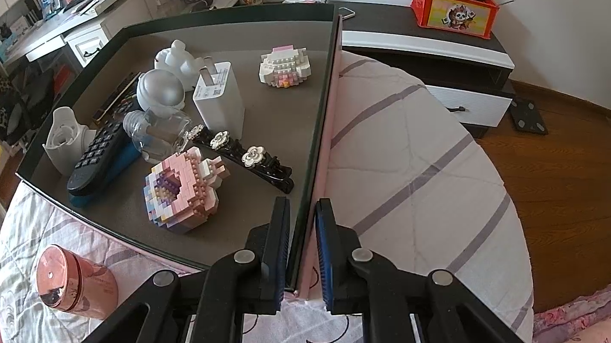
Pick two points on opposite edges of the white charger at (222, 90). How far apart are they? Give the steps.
Physical size ≈ 5.2 cm
Edge pixels: (213, 131), (229, 62)
Apparent size = √((229 − 213)² + (131 − 62)²) = 71 px
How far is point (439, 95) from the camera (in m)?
0.890
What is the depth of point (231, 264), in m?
0.073
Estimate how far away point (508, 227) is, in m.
0.134
